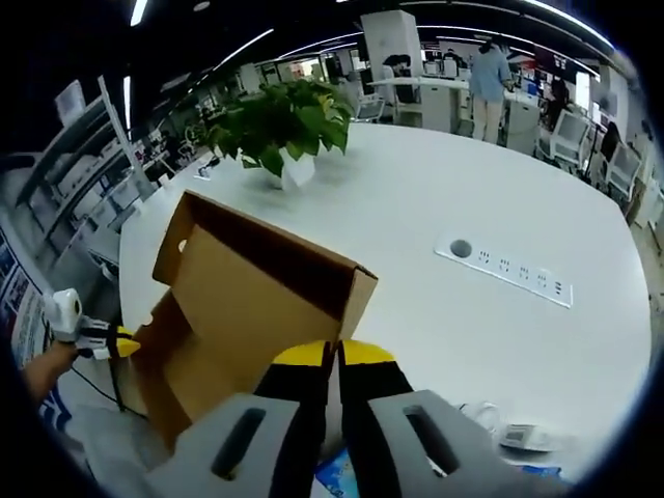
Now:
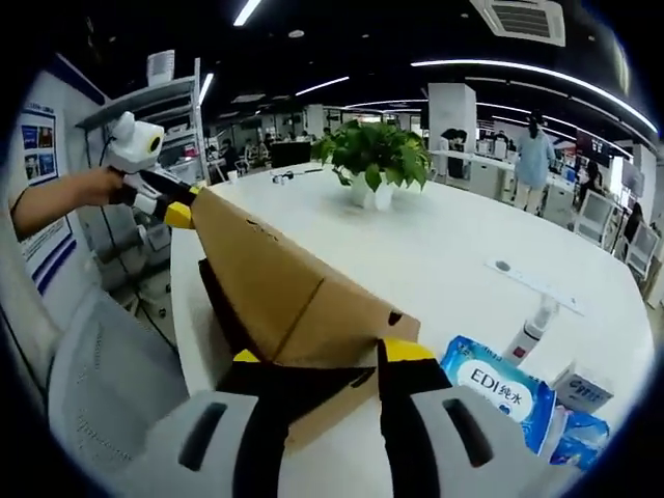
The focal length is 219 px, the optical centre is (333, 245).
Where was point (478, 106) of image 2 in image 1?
[419, 29]
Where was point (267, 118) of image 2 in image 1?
[202, 92]
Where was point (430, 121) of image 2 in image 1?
[369, 52]
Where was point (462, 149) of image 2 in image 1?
[408, 74]
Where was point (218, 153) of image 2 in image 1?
[160, 146]
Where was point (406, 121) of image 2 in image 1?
[345, 57]
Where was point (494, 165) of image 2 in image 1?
[445, 85]
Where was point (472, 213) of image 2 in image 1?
[419, 160]
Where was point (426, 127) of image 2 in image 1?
[367, 58]
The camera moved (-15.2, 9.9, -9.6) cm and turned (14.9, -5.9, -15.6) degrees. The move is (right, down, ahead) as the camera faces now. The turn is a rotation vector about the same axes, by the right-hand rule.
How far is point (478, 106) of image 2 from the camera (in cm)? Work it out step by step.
Match in image 1: (419, 29)
Lens distortion: too large to triangulate
Depth by eye ≈ 419.6 cm
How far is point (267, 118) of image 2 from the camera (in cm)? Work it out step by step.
Match in image 1: (202, 92)
Lens distortion: too large to triangulate
Depth by eye ≈ 556.0 cm
